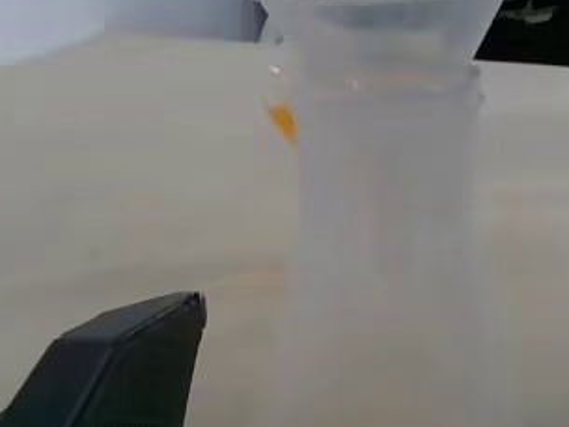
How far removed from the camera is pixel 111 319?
0.280 feet

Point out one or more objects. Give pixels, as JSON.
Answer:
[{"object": "clear funnel", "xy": [379, 6]}, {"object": "bottle", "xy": [375, 330]}]

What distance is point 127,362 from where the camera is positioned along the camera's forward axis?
7.6cm

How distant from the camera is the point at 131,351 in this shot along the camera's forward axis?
77 millimetres

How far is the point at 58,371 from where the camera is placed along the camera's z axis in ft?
0.236

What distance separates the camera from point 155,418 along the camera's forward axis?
83 millimetres
